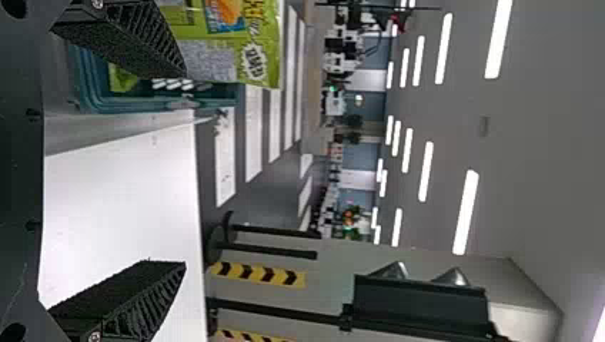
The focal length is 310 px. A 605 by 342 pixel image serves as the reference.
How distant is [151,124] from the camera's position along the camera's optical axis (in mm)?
519

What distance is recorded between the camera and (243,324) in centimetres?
269.0

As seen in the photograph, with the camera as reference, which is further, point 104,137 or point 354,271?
point 354,271

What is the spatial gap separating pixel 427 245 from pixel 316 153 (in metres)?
2.957

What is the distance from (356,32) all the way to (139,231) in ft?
33.068

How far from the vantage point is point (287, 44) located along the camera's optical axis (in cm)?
472.7

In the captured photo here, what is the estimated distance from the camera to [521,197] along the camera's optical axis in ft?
9.351

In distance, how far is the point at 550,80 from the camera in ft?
8.500

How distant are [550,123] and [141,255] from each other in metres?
3.124

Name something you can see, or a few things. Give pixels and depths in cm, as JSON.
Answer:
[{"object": "green bag", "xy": [214, 53], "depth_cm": 40.9}]

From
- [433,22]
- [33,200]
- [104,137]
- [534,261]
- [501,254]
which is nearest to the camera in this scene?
[33,200]

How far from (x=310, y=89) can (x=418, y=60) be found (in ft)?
10.513

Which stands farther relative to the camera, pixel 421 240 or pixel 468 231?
pixel 421 240

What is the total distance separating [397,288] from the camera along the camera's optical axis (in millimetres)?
1713

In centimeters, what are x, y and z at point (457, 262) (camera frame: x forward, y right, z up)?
(285.5, 143.5, -86.9)

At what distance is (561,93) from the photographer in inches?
95.66

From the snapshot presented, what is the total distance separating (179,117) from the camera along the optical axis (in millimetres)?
606

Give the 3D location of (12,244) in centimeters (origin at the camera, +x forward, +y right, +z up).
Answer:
(12.1, -11.5, -3.0)
